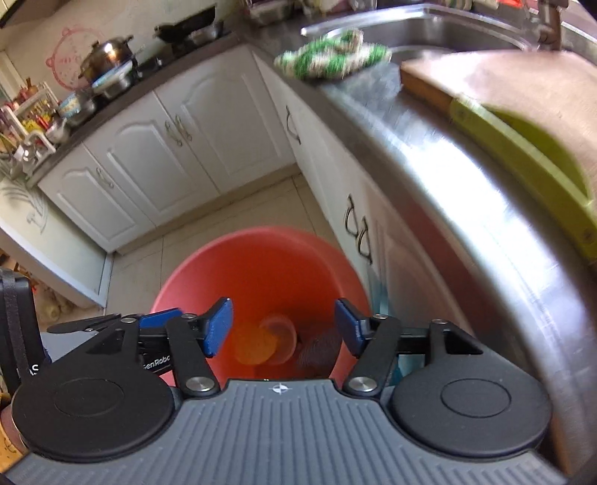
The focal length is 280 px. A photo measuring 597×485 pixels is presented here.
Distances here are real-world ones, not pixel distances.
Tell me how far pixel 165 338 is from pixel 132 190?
1249 mm

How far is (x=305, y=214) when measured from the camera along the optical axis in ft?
3.561

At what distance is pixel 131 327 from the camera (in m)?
0.083

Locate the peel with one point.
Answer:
(250, 347)

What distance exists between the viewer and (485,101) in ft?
0.440

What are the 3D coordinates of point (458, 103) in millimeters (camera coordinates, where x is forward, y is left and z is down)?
(141, -114, -96)

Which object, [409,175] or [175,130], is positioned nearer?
[409,175]

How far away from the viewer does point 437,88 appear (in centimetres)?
15.7

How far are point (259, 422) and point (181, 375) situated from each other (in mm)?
26

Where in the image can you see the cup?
(282, 337)

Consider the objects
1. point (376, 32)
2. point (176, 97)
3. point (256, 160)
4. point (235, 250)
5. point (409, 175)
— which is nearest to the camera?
point (409, 175)

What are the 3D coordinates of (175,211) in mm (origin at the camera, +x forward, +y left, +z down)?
(1247, 558, -165)

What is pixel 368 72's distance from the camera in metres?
0.237

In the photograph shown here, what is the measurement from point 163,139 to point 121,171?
0.831 feet

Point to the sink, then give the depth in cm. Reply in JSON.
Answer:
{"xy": [428, 29], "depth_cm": 40.0}

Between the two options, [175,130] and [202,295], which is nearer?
[202,295]

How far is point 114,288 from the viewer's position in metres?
1.256

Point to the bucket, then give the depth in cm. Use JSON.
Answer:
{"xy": [261, 269], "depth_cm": 32.0}

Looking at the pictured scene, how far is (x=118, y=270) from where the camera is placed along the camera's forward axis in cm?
132.0

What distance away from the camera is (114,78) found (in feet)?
2.329

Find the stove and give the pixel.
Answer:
(151, 66)

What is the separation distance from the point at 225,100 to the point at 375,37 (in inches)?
25.15

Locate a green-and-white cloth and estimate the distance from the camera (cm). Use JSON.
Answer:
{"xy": [328, 56], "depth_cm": 23.6}
